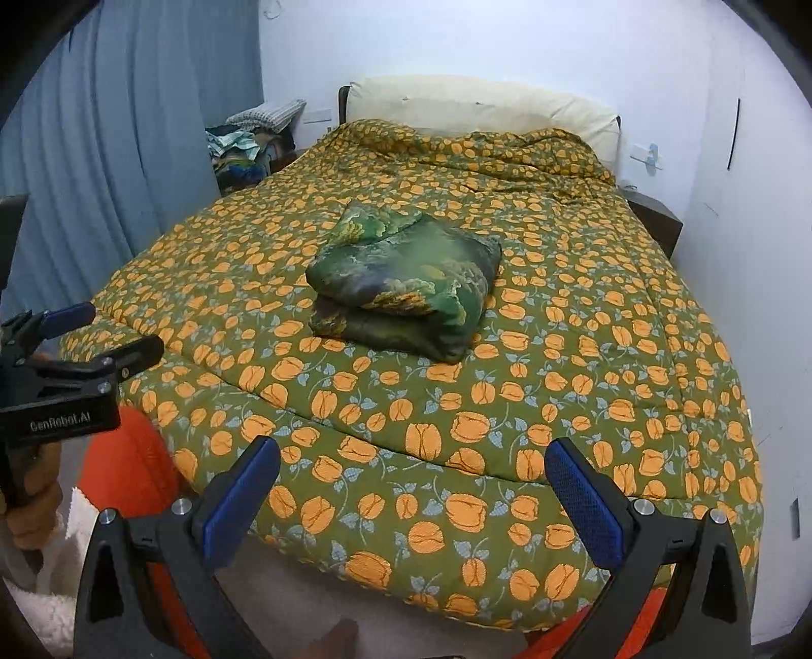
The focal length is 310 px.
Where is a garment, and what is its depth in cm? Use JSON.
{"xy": [396, 282], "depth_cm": 43.6}
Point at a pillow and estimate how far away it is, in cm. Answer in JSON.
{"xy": [449, 106], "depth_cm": 134.0}
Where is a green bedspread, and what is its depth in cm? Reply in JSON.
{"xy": [412, 488], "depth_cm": 34.3}
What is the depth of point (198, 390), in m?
0.41
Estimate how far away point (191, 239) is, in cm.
81.1
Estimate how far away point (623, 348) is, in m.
0.49
